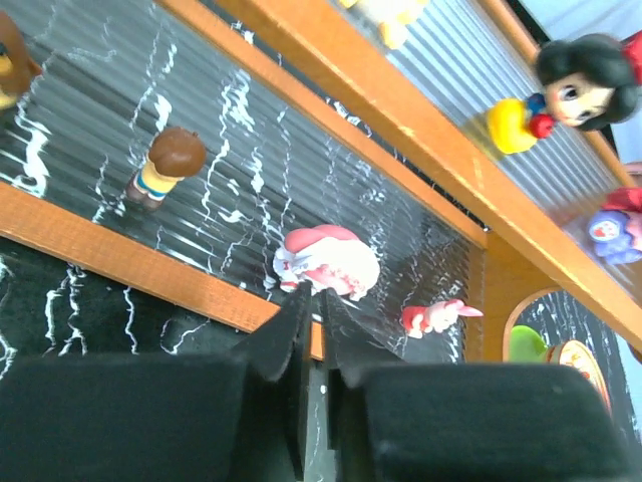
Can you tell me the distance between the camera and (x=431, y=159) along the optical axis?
130mm

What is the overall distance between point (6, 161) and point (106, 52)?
0.290ft

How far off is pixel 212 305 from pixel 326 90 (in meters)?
0.135

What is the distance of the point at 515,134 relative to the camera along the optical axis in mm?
162

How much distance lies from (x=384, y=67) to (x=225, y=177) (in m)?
0.162

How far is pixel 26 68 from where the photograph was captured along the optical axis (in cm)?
15.8

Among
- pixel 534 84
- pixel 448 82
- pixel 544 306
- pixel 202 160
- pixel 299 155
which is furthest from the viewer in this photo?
pixel 544 306

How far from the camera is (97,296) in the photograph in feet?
0.643

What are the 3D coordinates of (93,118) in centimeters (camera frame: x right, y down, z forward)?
(-12.7, -7.0, 21.4)

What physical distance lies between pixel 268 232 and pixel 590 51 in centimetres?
19.6

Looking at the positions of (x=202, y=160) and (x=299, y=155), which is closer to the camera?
(x=202, y=160)

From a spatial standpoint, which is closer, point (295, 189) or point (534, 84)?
point (534, 84)

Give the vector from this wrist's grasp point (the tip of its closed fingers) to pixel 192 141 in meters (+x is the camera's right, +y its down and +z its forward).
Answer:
(-0.056, -0.065, 0.023)

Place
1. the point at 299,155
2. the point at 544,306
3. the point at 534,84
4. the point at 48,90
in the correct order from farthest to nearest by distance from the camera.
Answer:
the point at 544,306 > the point at 299,155 > the point at 534,84 > the point at 48,90

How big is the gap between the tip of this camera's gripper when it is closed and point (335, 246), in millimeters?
54

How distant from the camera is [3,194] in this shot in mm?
162

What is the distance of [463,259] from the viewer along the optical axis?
40.9 centimetres

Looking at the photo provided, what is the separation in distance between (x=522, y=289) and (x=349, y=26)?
0.317m

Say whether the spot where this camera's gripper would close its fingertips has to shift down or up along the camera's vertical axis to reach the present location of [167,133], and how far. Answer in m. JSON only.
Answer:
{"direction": "up", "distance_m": 0.068}

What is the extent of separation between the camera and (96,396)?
3.2cm

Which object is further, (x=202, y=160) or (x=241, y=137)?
(x=241, y=137)

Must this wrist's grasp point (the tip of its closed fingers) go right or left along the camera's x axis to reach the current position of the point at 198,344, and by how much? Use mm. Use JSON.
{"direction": "left", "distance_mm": 69}

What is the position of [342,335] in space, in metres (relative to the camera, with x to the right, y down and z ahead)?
(0.005, 0.021, 0.091)

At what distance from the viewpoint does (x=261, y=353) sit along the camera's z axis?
82mm

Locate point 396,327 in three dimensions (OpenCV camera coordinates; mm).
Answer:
(62, 69, 325)

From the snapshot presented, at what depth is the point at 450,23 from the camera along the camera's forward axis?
176mm

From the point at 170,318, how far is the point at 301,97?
19.1cm
